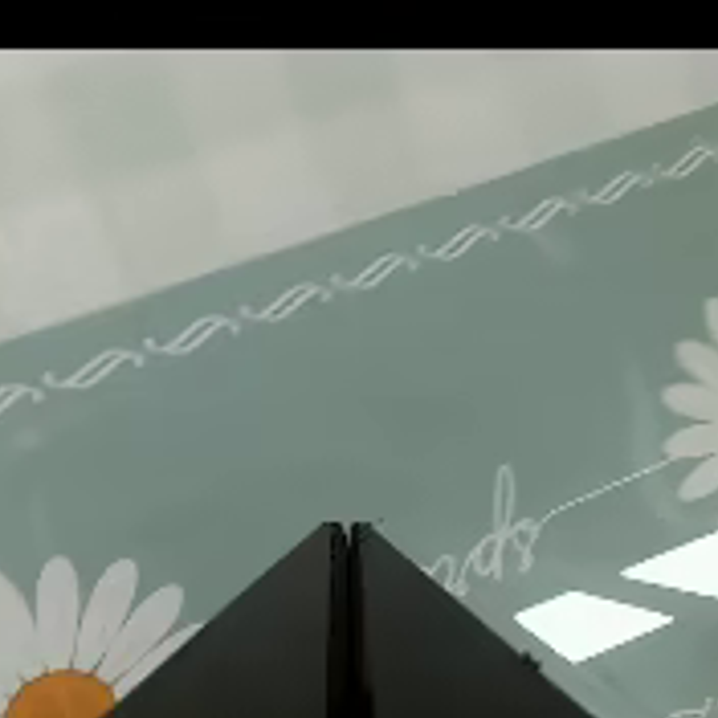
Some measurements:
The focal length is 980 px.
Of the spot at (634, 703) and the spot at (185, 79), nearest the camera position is the spot at (185, 79).
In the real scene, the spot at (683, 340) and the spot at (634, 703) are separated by 6.1 inches, point to point.
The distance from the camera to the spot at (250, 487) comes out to 13.7 inches.
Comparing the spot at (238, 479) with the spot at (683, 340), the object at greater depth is the spot at (683, 340).
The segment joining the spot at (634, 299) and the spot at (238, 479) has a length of 6.9 inches.
